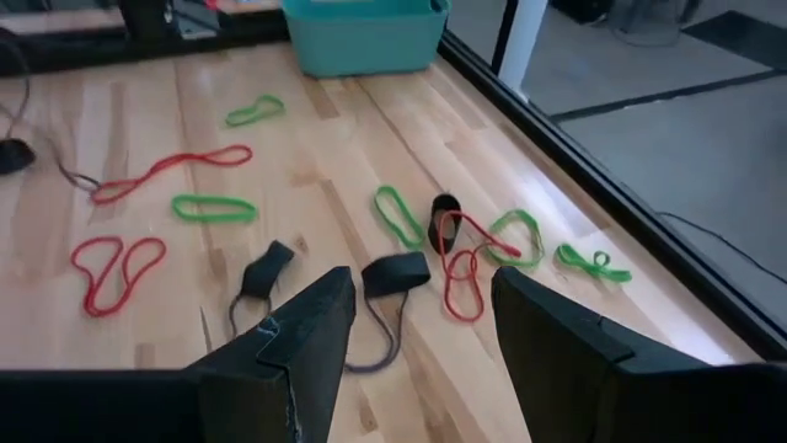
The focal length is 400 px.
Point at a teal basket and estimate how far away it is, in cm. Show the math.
Position in the image: (357, 37)
Endpoints: (292, 38), (439, 38)
Size in pixels = 439 - 292 = 147 px
Actual size ~ 17.9 cm
Distance = focal length * actual size / size in pixels = 400 * 17.9 / 147 = 48.7 cm
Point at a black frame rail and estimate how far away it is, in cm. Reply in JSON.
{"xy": [58, 51], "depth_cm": 47.1}
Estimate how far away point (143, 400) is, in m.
0.033
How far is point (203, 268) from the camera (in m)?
0.308
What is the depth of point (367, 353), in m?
0.270
